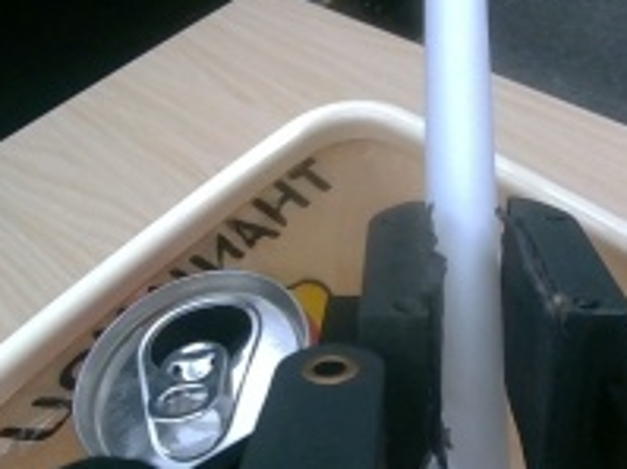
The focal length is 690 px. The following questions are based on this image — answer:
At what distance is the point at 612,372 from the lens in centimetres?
7.2

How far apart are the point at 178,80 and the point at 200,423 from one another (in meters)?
0.411

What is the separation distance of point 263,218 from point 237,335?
0.195ft

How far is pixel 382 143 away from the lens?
211mm

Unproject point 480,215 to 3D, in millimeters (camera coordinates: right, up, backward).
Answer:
(25, 3, -101)

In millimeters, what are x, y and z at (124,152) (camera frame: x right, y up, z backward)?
(-124, 55, -475)

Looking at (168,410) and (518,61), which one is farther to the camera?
(518,61)

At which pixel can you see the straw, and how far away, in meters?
(461, 114), 0.112 meters

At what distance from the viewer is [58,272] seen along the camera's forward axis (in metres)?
0.414

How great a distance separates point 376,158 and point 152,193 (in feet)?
0.832

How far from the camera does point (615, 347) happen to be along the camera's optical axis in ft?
0.233

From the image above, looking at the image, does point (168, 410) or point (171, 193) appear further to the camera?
point (171, 193)

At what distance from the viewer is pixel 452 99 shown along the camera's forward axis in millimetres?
115

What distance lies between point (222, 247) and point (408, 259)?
0.422 feet

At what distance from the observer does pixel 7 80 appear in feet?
3.737

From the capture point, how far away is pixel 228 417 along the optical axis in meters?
0.148

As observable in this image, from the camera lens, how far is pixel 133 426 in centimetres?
15.4

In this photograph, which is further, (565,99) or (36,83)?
(565,99)
